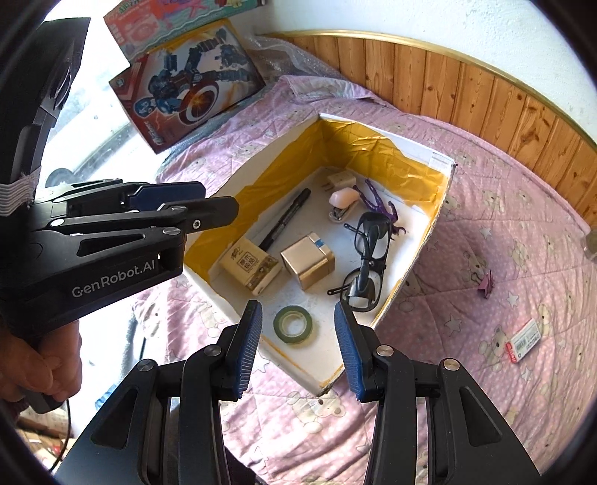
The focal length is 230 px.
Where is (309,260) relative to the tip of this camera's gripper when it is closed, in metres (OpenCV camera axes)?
(0.015, -0.021, 0.142)

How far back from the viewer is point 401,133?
46.0 cm

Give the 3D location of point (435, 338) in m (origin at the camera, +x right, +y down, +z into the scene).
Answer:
(0.176, 0.115, 0.235)

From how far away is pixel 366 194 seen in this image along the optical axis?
36.3cm

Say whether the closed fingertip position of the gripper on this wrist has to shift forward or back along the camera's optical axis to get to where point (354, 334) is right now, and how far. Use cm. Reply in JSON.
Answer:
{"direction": "back", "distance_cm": 4.1}

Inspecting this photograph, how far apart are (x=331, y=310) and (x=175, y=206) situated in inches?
9.06

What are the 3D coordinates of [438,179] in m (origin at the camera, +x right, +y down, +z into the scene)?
(0.199, -0.095, 0.267)

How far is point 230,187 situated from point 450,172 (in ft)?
0.90

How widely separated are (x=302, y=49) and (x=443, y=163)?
618 millimetres

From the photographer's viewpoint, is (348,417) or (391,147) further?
(391,147)

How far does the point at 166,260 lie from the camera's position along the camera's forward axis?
2.87 inches

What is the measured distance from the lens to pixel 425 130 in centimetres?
46.5

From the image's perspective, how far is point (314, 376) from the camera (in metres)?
0.24

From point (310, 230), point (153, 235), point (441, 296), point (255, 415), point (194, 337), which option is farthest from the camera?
point (310, 230)

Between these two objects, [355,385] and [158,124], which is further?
[158,124]

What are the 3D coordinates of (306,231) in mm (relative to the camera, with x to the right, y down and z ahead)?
(16, -25, 352)

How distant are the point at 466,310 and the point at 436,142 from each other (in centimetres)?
40.2

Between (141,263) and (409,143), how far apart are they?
0.32m

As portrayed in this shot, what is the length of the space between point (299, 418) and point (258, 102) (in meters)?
0.76

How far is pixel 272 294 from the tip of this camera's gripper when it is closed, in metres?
0.18

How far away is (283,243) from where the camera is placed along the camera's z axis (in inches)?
13.61

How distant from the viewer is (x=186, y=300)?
12.45 inches

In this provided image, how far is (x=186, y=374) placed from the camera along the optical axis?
62 mm

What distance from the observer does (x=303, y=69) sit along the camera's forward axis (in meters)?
0.58

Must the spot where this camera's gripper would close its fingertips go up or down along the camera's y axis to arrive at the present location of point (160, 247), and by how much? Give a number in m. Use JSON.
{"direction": "up", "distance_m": 0.037}

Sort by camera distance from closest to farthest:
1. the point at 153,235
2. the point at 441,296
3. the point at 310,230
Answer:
the point at 153,235 → the point at 441,296 → the point at 310,230
